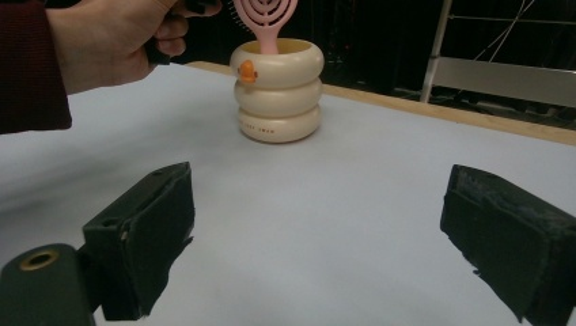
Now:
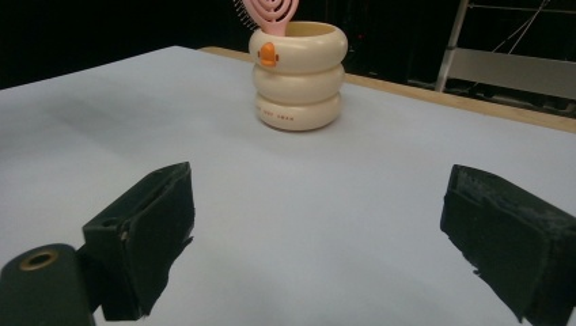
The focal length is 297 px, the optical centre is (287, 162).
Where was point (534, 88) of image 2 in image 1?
[515, 94]
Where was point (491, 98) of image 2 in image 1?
[475, 104]
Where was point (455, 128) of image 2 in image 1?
[429, 136]
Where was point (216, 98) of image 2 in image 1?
[201, 112]
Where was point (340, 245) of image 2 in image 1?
[315, 251]
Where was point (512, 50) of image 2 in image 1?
[493, 58]
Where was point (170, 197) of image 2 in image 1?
on the gripper
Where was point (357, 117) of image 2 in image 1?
[337, 128]
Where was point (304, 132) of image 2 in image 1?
[286, 144]
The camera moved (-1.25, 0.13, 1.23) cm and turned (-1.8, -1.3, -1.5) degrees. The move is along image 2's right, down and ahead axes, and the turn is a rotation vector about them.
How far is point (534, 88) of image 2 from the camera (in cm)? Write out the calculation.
In image 1: (515, 94)
Lens distortion: small
With the camera's turn undone = (515, 94) rotated by (1.8, 1.3, 1.5) degrees = (530, 89)
Disparity in x = 530 - 534 = -4 px, too small to triangulate
Estimated depth ≈ 137.0 cm
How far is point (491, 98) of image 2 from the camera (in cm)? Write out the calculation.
In image 1: (475, 104)
Lens distortion: small
With the camera's turn undone = (475, 104) rotated by (1.8, 1.3, 1.5) degrees = (487, 98)
Disparity in x = 487 - 491 = -4 px, too small to triangulate
Estimated depth ≈ 183.5 cm
